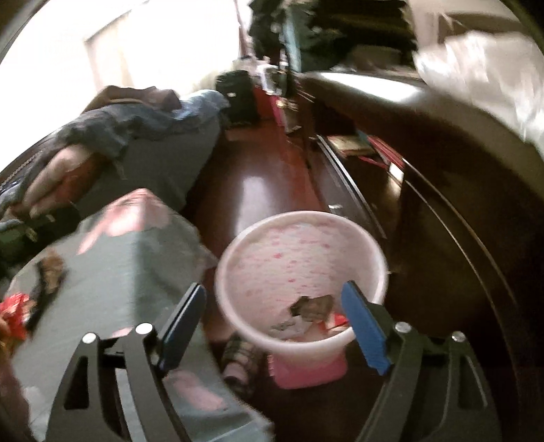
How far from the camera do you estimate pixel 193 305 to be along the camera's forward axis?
9.1cm

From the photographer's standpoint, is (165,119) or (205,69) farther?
(205,69)

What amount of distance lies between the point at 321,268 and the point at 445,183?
288 mm

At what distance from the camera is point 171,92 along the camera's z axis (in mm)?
765

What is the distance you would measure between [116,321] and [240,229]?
92.7 cm

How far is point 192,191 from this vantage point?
119.0cm

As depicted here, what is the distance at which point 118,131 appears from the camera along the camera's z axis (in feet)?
1.63

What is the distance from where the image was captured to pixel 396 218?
11.66 inches

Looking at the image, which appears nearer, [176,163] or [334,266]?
[334,266]

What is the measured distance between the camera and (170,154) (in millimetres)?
881

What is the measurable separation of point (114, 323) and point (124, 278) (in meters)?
0.06

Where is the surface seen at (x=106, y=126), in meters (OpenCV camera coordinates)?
(-0.472, -0.274, 0.430)

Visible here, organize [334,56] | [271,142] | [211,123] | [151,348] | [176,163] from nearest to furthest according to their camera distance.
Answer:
[151,348] → [334,56] → [176,163] → [211,123] → [271,142]

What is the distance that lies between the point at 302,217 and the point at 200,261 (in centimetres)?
24.2

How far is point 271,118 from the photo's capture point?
8.290 feet

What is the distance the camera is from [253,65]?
7.450 feet

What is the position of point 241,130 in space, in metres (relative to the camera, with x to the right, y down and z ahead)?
(-0.368, -1.093, 2.408)

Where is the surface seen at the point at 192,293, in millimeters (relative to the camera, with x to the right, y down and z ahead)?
(-39, 35, 95)

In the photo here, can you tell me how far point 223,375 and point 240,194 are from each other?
1.05m

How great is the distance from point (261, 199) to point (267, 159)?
1.746ft

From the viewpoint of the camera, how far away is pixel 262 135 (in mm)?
2118

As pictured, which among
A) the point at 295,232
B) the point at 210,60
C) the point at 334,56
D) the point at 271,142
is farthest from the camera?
the point at 210,60
